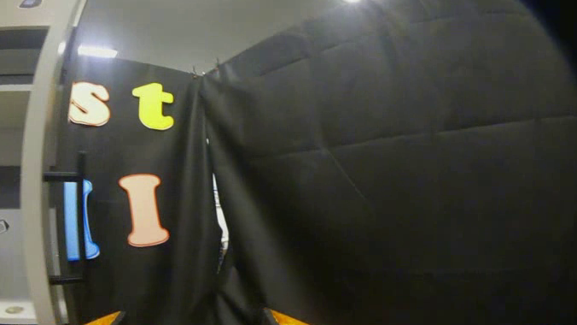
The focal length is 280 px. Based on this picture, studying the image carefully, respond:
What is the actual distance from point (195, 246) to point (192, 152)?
462mm

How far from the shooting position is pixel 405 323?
55.1 centimetres

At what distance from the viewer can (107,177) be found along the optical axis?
0.79 m

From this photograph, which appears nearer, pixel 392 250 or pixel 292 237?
pixel 392 250

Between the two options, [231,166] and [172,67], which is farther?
[172,67]

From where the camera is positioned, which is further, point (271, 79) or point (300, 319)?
point (271, 79)

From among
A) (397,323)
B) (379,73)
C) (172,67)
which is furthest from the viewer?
(172,67)

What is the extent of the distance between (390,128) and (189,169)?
818 mm

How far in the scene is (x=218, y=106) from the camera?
1167 mm

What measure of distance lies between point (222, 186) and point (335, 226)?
0.53 metres

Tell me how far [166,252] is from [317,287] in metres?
0.59

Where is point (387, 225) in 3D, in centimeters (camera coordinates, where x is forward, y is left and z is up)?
(65.5, -26.4, -16.6)

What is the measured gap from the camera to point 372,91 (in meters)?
0.72

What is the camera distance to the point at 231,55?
4.341 feet

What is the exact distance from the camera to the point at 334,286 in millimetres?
708

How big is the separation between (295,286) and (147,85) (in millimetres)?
1101

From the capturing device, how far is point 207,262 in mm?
992

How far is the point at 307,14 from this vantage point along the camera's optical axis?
2.917 feet

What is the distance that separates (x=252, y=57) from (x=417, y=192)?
2.749 ft

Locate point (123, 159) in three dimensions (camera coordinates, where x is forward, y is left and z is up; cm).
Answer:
(86.6, 60.2, 2.7)

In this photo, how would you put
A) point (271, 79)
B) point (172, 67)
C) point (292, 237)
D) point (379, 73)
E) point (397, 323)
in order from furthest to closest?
point (172, 67) → point (271, 79) → point (292, 237) → point (379, 73) → point (397, 323)

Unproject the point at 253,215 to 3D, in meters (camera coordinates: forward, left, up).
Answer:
(0.949, 0.121, -0.216)

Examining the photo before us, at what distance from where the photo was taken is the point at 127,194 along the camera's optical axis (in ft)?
2.75
